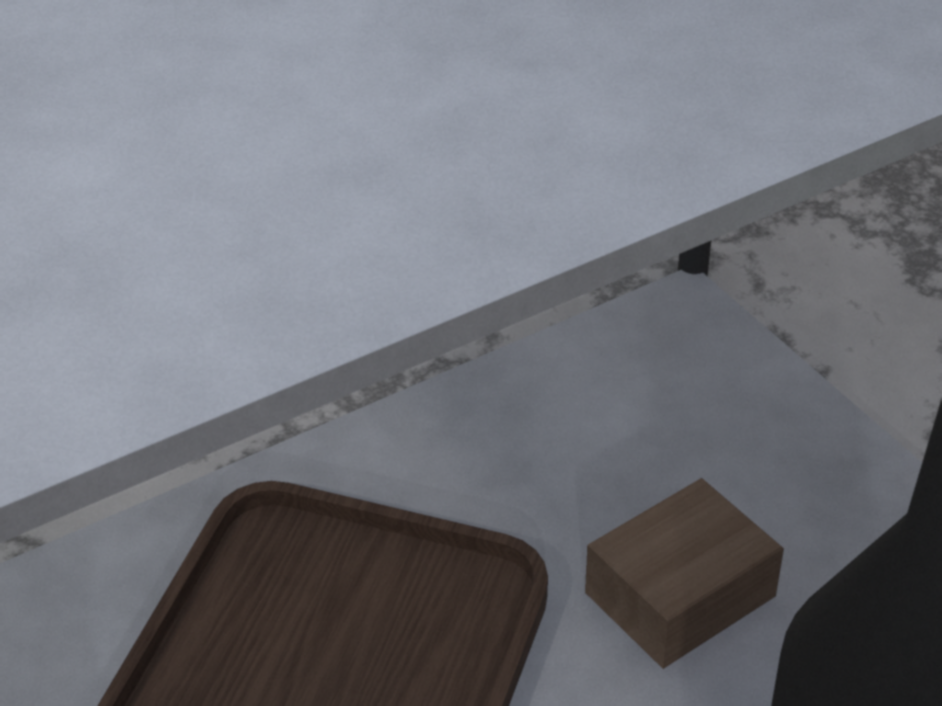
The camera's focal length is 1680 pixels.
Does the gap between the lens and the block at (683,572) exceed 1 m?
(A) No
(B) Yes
(A)
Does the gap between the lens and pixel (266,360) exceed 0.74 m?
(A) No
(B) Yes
(A)
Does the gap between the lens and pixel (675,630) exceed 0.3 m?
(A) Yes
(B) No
(A)
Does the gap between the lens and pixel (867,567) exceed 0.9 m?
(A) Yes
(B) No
(B)
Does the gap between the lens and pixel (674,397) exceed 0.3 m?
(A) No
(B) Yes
(B)
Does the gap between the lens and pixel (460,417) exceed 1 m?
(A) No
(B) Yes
(A)
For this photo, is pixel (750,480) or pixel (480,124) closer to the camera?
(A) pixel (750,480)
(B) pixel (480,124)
(B)
